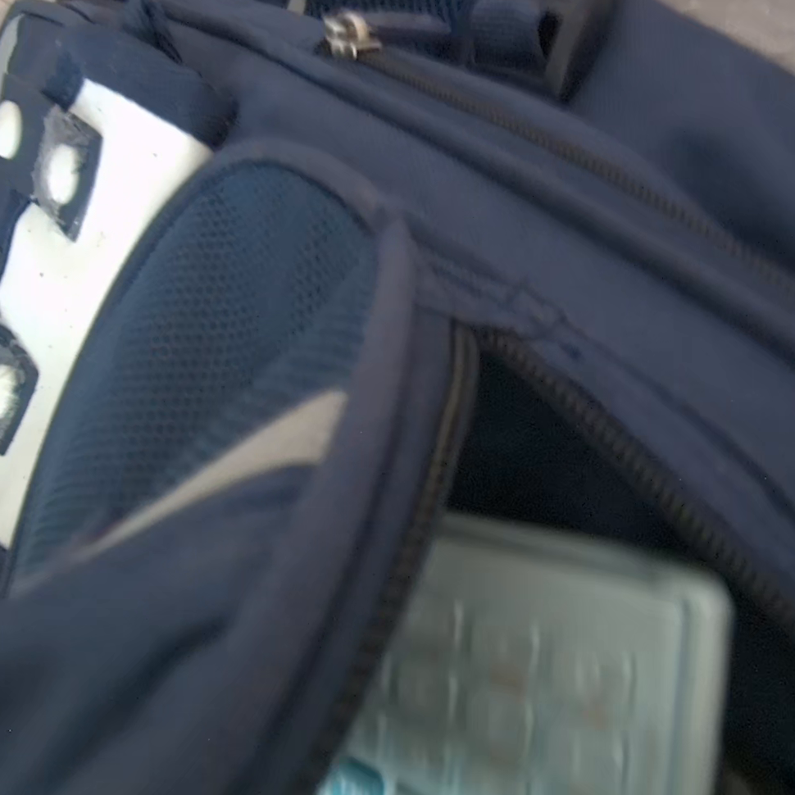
- Going by the picture from the wrist, should the gripper shift up or shift down to point at the bag at (241, 170)?
= up
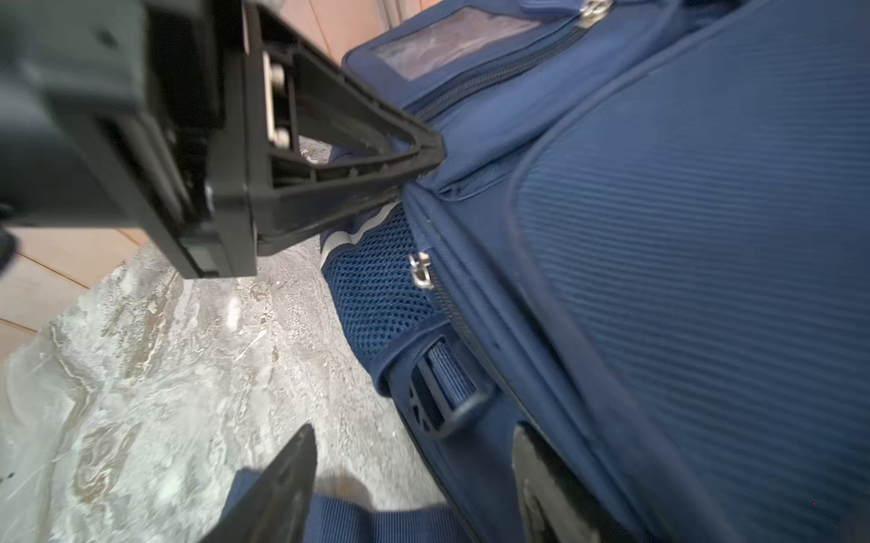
- Going by the picture from the wrist, should the gripper shift up or shift down to point at the metal zipper slider at (421, 263)?
= up
